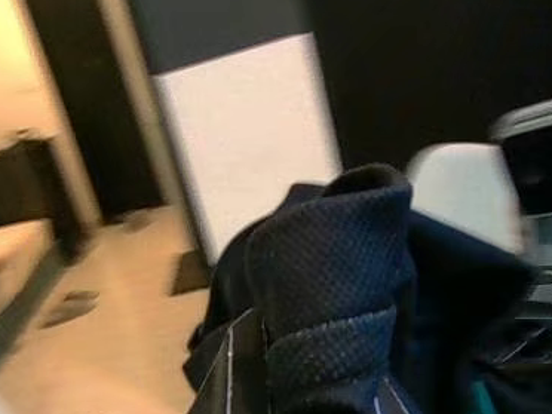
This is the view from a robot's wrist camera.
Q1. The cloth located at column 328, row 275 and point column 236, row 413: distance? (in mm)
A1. Approx. 21 mm

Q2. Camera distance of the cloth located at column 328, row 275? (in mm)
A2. Approx. 76 mm

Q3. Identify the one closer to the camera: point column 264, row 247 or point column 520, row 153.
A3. Point column 264, row 247

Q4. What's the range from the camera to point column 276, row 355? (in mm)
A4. Approx. 75 mm

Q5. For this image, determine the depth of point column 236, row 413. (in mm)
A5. Approx. 74 mm

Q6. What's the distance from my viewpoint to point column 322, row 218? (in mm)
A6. Approx. 77 mm

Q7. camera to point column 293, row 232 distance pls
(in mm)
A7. Approx. 78 mm

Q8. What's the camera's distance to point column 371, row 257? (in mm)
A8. Approx. 77 mm

